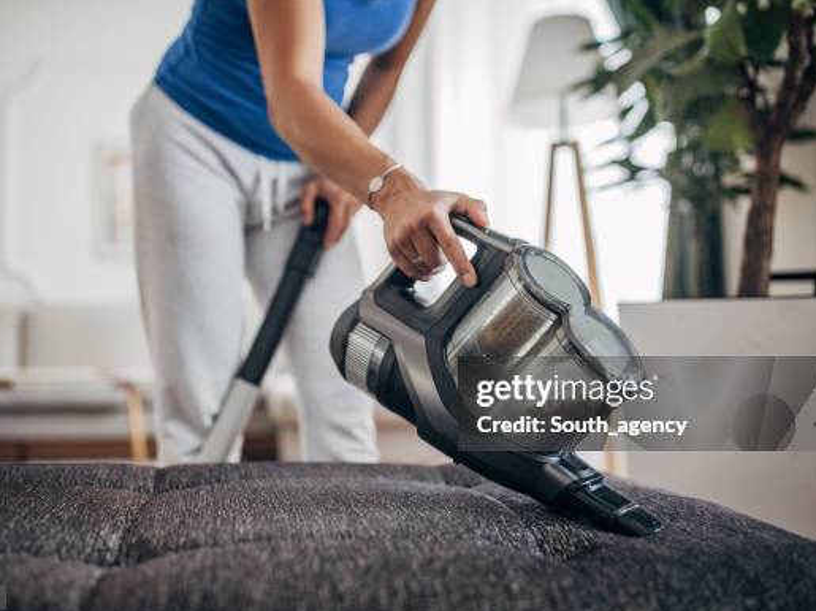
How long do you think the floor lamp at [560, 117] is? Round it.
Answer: Roughly 4 feet.
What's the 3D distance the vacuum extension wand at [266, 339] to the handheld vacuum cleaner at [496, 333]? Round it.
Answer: Roughly 2 feet.
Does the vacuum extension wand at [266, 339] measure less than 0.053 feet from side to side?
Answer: No.
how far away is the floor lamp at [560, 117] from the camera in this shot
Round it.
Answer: Roughly 12 feet.
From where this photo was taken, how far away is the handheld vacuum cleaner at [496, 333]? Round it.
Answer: Roughly 5 feet.
